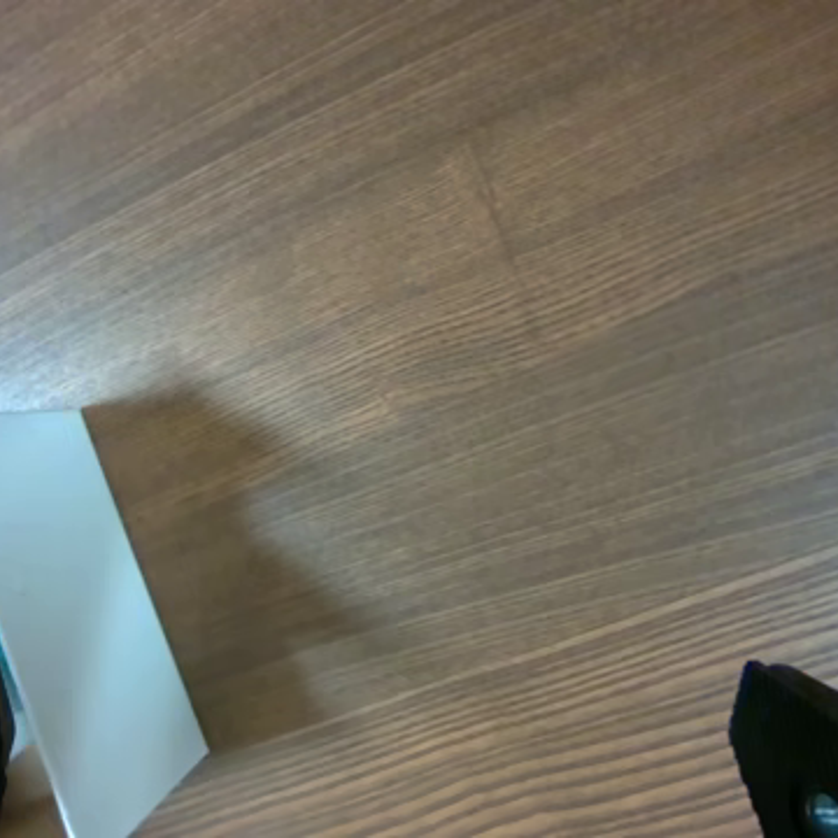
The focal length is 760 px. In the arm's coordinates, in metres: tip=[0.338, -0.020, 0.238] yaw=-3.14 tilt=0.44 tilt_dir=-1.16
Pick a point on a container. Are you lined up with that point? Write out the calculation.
Container: at (91, 583)
Where the gripper would land: (497, 479)
Error right in the picture ≈ -0.178 m
Error up in the picture ≈ -0.047 m
Picture right, in the arm's axes = (cos(yaw), sin(yaw)) = (cos(-3.14), sin(-3.14)) = (-1.000, -0.002)
Picture up, in the arm's axes = (-sin(yaw), cos(yaw)) = (0.002, -1.000)
Move = error right * picture right + error up * picture up = -0.178 * (-1.000, -0.002) + (-0.047) * (0.002, -1.000) = (0.178, 0.047) m
Target = tip + move = (0.338, -0.020) + (0.178, 0.047) = (0.516, 0.027) m
Distance to move = sqrt(0.178^2 + 0.047^2) = 0.184 m
Lined up (within 0.02 m)? 0.184 >= 0.02, so no
